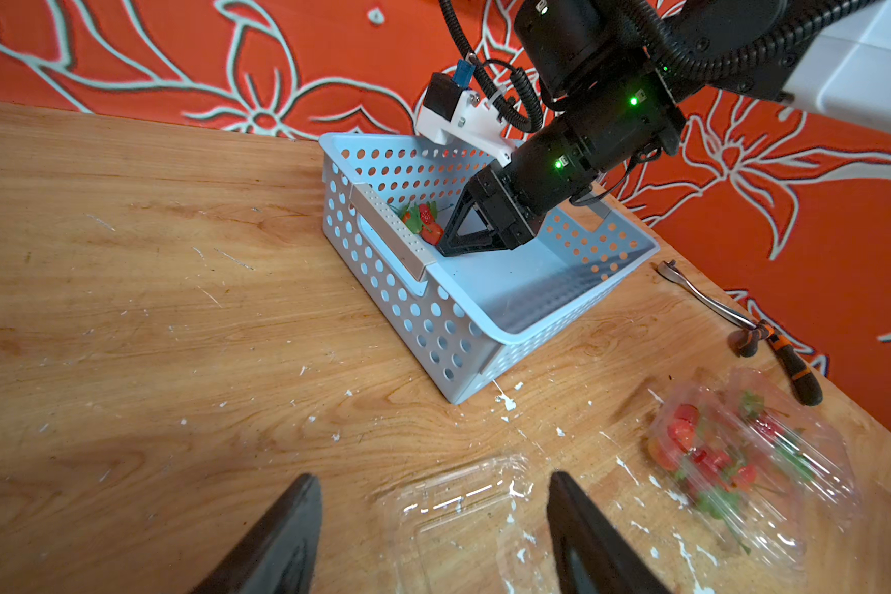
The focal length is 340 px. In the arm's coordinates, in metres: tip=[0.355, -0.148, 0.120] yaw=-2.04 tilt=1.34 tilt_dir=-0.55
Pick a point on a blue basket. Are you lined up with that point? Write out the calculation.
Blue basket: pixel (474, 308)
Spot straight below the gripper: (361, 580)
Error right in the image ~ 0.032 m
Error up in the image ~ 0.101 m
Image right, in the arm's axes = (cos(yaw), sin(yaw)) = (cos(-2.04), sin(-2.04)) = (-0.452, -0.892)
Image up, in the arm's axes = (-sin(yaw), cos(yaw)) = (0.892, -0.452)
Move = error right * image right + error up * image up = 0.032 * (-0.452, -0.892) + 0.101 * (0.892, -0.452) = (0.076, -0.074) m
Goal = tip + move = (0.355, -0.148) + (0.076, -0.074) = (0.431, -0.222) m
Length of the move = sqrt(0.076**2 + (-0.074)**2) = 0.106 m
Lined up (within 0.02 m)? 0.106 >= 0.02, so no
